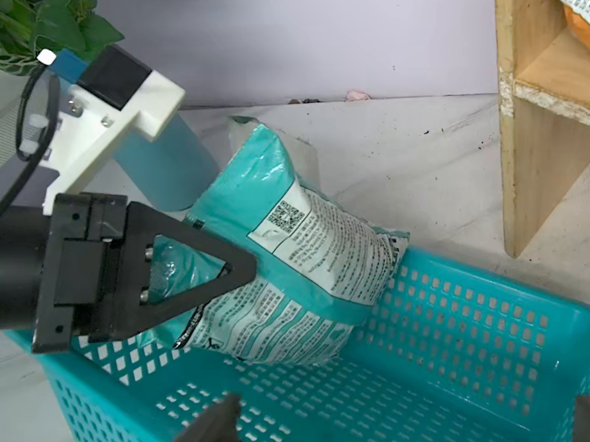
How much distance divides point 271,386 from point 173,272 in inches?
4.59

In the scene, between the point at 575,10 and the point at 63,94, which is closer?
the point at 575,10

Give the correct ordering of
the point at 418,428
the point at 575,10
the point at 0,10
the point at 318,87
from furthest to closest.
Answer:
the point at 318,87 → the point at 0,10 → the point at 418,428 → the point at 575,10

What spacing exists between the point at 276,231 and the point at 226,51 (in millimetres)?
472

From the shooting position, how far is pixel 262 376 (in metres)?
0.353

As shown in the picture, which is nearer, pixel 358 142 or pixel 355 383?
pixel 355 383

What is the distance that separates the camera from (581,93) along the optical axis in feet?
0.755

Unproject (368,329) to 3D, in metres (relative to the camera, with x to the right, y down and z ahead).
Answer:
(0.068, 0.088, 0.387)

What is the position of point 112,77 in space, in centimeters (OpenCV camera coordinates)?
(-9.6, -7.5, 26.3)

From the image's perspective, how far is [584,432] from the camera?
0.266ft

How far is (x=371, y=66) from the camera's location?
599mm

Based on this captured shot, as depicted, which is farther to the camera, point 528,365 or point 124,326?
point 528,365

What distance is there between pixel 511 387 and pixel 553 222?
0.193 metres

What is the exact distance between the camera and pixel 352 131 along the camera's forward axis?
0.626m

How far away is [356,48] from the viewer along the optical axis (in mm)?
587

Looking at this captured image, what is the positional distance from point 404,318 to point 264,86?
466 mm

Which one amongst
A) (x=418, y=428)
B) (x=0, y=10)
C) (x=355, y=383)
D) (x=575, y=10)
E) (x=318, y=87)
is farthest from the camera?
(x=318, y=87)

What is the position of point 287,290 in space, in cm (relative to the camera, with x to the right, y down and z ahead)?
(-0.1, 4.2, 30.2)

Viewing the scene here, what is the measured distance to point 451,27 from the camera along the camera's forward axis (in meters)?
0.507

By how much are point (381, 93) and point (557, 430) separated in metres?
0.473

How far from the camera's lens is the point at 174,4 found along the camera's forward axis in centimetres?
65.1

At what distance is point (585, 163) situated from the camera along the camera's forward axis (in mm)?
425
